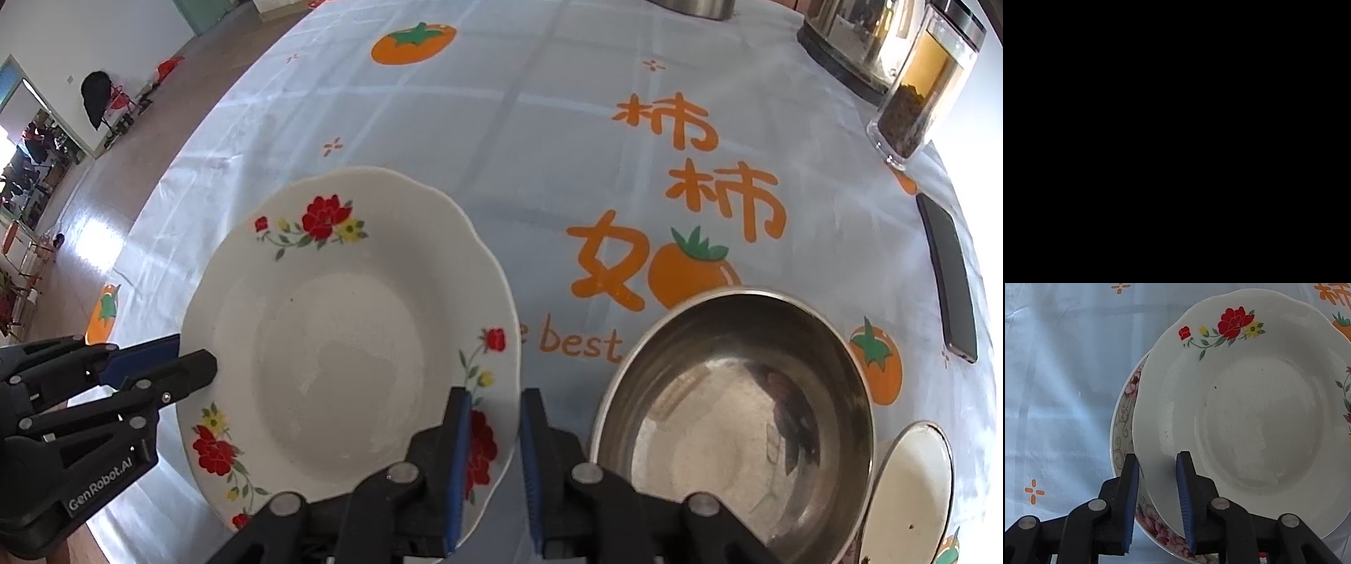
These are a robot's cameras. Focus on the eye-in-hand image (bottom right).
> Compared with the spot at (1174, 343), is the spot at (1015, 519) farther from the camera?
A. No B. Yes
B
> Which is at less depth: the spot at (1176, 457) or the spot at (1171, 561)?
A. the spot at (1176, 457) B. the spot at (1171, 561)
A
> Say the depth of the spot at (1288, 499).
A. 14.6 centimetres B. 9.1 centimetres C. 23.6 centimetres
A
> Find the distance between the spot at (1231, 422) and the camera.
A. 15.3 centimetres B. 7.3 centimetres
A
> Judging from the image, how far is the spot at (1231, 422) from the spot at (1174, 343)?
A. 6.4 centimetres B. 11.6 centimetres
A
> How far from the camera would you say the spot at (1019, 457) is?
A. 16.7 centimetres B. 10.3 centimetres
A
